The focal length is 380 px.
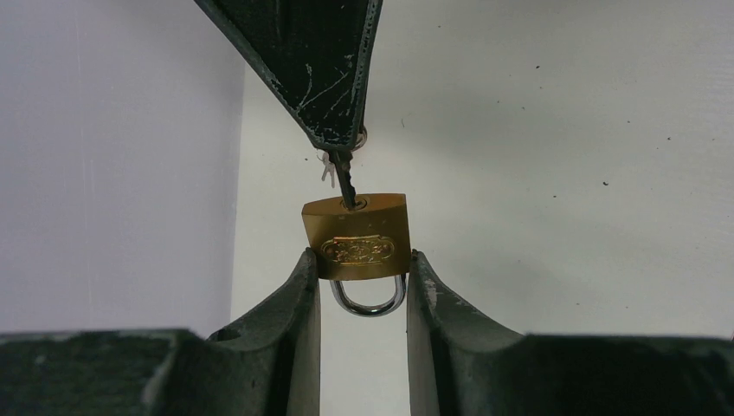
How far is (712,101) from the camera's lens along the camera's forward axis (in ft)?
0.779

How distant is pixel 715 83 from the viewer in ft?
0.774

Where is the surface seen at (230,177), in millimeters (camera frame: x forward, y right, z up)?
(730, -278, 63)

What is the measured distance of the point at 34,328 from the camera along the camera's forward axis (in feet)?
1.937

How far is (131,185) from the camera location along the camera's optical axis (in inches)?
24.66

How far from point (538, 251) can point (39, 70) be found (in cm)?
67.7

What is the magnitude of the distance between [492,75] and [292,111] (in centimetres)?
28.4

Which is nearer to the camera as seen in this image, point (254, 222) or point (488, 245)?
point (488, 245)

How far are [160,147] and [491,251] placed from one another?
0.577 m

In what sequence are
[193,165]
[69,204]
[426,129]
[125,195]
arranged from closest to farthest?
[426,129], [69,204], [125,195], [193,165]

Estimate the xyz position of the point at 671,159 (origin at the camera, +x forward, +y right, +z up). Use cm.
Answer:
(25.4, 20.5, 3.5)

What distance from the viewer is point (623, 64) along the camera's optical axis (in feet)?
0.884

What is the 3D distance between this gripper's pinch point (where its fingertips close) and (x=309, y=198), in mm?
420

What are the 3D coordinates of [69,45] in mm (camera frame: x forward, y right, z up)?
(528, -433, 234)

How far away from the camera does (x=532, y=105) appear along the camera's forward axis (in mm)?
318

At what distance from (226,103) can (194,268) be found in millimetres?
327

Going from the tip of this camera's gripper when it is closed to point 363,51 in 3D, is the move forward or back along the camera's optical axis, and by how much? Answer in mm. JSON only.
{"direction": "back", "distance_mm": 49}

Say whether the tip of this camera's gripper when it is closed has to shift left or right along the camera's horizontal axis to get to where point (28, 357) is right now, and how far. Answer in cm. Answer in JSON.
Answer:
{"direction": "left", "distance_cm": 3.0}

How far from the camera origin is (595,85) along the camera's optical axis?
283 mm

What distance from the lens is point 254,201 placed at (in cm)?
68.0

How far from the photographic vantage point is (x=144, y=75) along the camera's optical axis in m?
0.598

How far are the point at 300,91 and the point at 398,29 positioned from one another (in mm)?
355

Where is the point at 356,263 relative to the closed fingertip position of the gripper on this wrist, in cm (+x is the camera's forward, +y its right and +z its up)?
(-1.8, -0.4, 0.0)

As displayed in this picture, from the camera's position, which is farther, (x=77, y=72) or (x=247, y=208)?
(x=247, y=208)

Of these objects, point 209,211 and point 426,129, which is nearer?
point 426,129

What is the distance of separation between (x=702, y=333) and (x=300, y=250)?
472mm

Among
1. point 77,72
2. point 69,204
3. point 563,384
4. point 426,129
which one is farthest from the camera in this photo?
point 69,204
